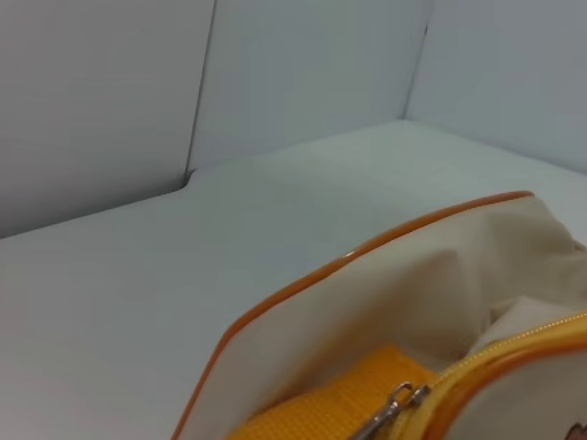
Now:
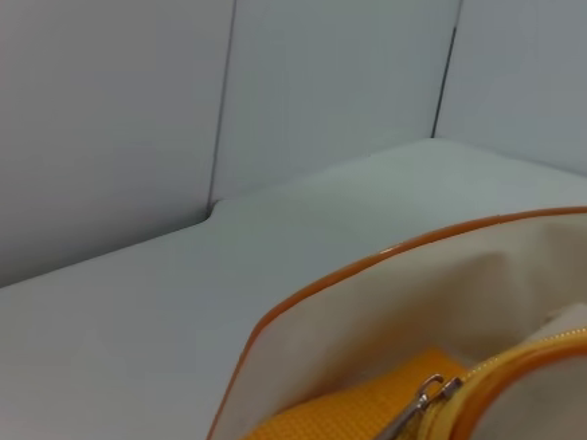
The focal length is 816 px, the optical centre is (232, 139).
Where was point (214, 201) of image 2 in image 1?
[191, 171]
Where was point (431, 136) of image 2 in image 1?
[402, 117]
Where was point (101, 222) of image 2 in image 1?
[82, 186]
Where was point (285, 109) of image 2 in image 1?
[263, 86]
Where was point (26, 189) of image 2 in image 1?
[13, 151]
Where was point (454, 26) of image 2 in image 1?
[429, 13]
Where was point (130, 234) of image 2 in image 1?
[110, 199]
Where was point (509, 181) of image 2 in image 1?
[472, 165]
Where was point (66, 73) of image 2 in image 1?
[56, 41]
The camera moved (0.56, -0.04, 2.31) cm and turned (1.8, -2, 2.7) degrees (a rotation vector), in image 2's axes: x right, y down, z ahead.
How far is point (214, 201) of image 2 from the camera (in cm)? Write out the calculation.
Same point in image 1: (191, 171)
Lens distortion: small
Corrected for the turn = (191, 171) rotated by (-1.8, 2, -2.7) degrees = (222, 198)
Parallax in x = 222 - 214 = 8 px, too small to triangulate
Depth by eye ≈ 61.9 cm
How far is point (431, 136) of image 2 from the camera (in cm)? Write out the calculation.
Same point in image 1: (402, 117)
Lens distortion: small
Corrected for the turn = (402, 117) rotated by (-1.8, 2, -2.7) degrees = (431, 134)
Parallax in y = 134 - 136 = -2 px, too small to triangulate
Depth by eye ≈ 94.4 cm
